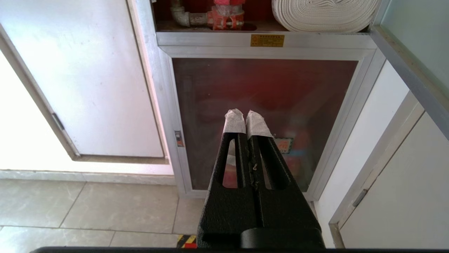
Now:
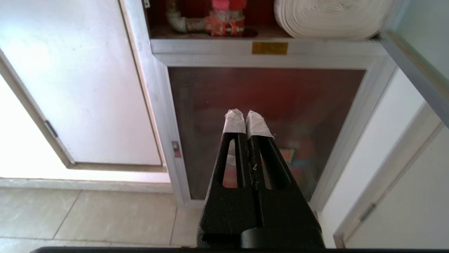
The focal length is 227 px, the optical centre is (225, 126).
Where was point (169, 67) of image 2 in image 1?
[173, 58]
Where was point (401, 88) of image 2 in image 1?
[389, 78]
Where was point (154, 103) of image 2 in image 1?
[158, 93]
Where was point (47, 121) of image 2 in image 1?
[54, 114]
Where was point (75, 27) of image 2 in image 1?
[83, 22]
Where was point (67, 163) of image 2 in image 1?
[73, 156]
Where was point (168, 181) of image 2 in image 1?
[170, 173]
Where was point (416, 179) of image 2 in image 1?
[404, 162]
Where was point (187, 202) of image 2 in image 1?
[188, 192]
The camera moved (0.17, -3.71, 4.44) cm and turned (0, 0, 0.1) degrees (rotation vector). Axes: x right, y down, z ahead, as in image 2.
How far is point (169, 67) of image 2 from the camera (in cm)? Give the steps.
Same point in image 1: (173, 58)
Lens distortion: small
Corrected for the turn = (173, 58) rotated by (0, 0, -0.1) degrees = (173, 58)
Shift in y = 58 - 67 = -9 px, too small to triangulate
Depth ≈ 64.7 cm
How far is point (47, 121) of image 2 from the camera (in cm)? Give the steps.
Same point in image 1: (54, 114)
Lens distortion: small
Corrected for the turn = (54, 114) rotated by (0, 0, -0.1) degrees = (54, 114)
Shift in x = 54 - 47 = 7 px, too small to triangulate
Depth ≈ 108.1 cm
